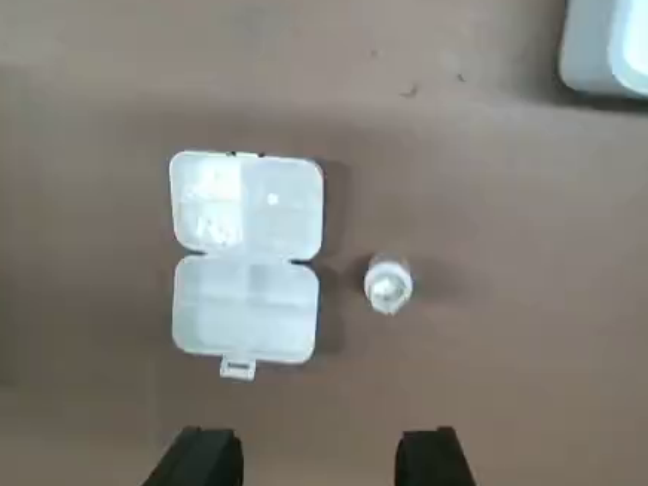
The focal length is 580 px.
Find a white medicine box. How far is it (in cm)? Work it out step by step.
Pixel: (247, 208)
Opposite edges: (246, 153), (246, 379)
Size in the image = 379 − 153 = 226 px
True size ≈ 16.5 cm
Distance from the camera = focal length × true size ÷ size in the image = 580 × 16.5 ÷ 226 = 42.3 cm
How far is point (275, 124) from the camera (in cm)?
41.4
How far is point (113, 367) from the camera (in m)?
0.480
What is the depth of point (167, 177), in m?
0.431
